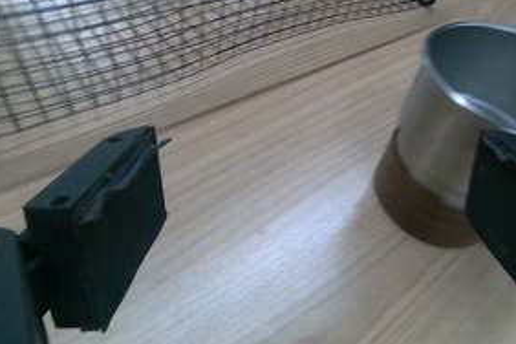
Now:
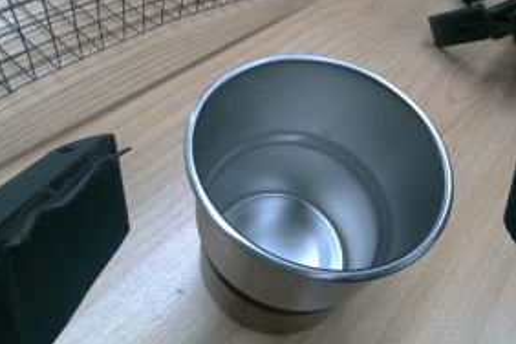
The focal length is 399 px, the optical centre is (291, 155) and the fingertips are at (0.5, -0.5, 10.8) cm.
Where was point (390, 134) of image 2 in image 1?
out of view
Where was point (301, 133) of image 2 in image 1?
[469, 92]
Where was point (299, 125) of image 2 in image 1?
[468, 86]
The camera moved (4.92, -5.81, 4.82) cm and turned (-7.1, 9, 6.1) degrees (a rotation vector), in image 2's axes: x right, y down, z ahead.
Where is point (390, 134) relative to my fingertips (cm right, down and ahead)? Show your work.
Same point in image 1: out of view, so can't triangulate
Estimated depth ~ 14.6 cm
Right of the camera = (x - centre x) * depth / focal length = (390 - 291) * 14.6 / 399 = 3.6 cm
Down from the camera = (y - centre y) * depth / focal length = (134 - 155) * 14.6 / 399 = -0.8 cm
Offset = (right, down, depth) - fingertips = (3.6, -0.8, 14.6) - (0.5, -0.5, 10.8) = (3.1, -0.3, 3.8) cm
Is that point where the fingertips would close? no
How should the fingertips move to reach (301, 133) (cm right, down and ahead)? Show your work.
Same point in image 1: (469, 92)
Lens distortion: small
Without the rotation = (469, 92) rotated by (7.1, -9, -6.1) degrees = (392, 30)
Disparity in y = 30 - 133 = -103 px
Pixels from centre = 30 - 155 = -125 px
Depth = (focal length * move down - pixels from centre * move ahead) / disparity = (399 * (-5.81) - (-125) * 4.82) / (-103) = (-2318.19 - (-602.5)) / (-103) = -1715.69 / (-103) = 16.7 cm
Right of the camera = (x - centre x) * depth / focal length = (301 - 291) * 16.7 / 399 = 0.4 cm
Down from the camera = (y - centre y) * depth / focal length = (133 - 155) * 16.7 / 399 = -0.9 cm
Offset = (right, down, depth) - fingertips = (0.4, -0.9, 16.7) - (0.5, -0.5, 10.8) = (-0.1, -0.4, 5.9) cm
Is that point where the fingertips would close? no
